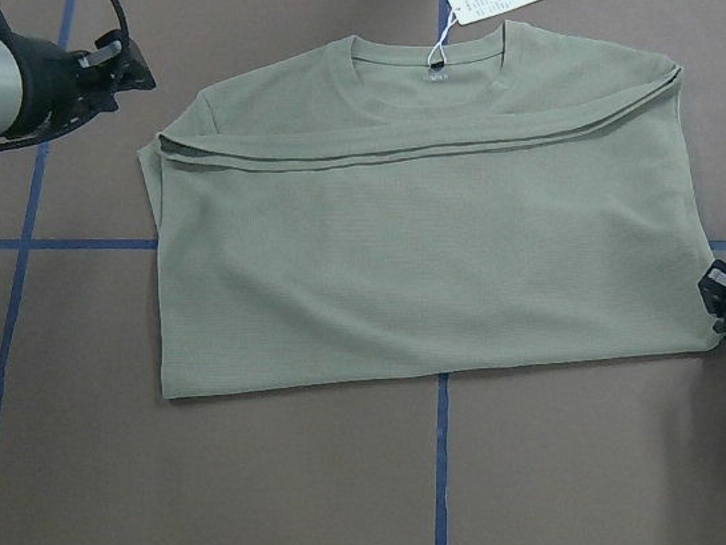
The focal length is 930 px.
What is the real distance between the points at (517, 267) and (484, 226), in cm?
5.8
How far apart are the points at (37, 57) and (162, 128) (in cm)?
27.1
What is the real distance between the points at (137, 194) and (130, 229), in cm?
4.0
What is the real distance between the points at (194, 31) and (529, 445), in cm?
56.8
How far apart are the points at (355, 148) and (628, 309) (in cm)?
31.2
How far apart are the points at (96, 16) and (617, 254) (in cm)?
60.4
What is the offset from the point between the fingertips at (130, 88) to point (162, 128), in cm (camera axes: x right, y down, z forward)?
-0.6, 1.0, 10.6
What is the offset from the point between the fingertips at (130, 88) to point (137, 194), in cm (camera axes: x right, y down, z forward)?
-2.5, 8.0, 8.6
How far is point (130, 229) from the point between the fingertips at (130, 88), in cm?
13.8
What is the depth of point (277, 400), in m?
0.845
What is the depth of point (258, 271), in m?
0.847
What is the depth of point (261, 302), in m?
0.851
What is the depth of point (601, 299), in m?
0.870
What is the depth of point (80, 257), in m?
0.892
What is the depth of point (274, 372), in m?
0.841
